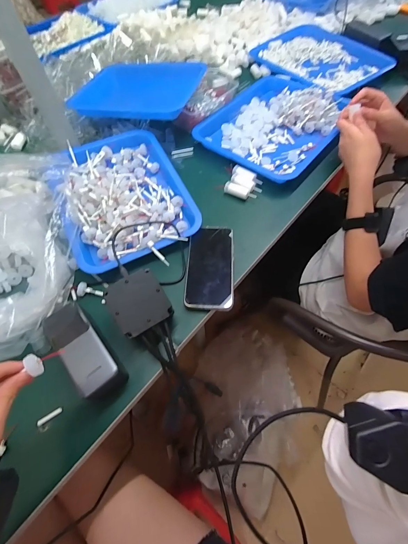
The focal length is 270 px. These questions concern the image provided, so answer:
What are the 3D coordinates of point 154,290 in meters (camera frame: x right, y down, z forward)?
(-0.069, 0.026, 0.381)

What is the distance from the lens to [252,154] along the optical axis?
1.967 feet

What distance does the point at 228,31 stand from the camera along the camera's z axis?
2.842 feet

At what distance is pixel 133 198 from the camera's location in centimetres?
49.2

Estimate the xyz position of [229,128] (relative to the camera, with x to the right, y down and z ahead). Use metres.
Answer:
(0.059, -0.334, 0.637)

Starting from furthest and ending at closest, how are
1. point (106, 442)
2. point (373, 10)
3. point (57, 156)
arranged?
point (373, 10) → point (106, 442) → point (57, 156)

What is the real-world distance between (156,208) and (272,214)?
23.2 centimetres

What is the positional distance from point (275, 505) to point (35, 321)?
926 millimetres

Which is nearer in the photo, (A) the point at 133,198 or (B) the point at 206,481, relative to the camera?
(A) the point at 133,198

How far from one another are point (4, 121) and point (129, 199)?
1.606ft

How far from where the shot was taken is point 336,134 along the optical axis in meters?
0.56

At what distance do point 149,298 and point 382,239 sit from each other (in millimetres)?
460

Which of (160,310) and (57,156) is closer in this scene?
(160,310)

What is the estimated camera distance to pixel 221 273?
1.460 feet

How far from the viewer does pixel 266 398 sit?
0.83 meters

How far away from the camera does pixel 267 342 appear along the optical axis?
1.10m

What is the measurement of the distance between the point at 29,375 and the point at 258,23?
1134mm

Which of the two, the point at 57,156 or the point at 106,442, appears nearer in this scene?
the point at 57,156

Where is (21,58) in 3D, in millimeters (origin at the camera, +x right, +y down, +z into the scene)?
(-291, -341, 437)

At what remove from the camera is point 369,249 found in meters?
0.50

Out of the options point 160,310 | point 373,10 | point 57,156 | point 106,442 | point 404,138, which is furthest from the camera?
point 373,10

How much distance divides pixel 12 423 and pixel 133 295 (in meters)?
0.23

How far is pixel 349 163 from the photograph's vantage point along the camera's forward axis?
1.668 feet
